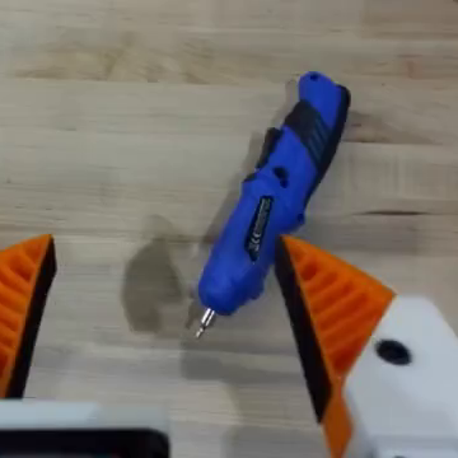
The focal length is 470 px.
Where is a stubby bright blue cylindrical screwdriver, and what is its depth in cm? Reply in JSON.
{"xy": [272, 223], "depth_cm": 35.4}
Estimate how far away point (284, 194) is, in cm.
35.5
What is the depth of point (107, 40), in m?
0.410
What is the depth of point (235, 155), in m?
0.399
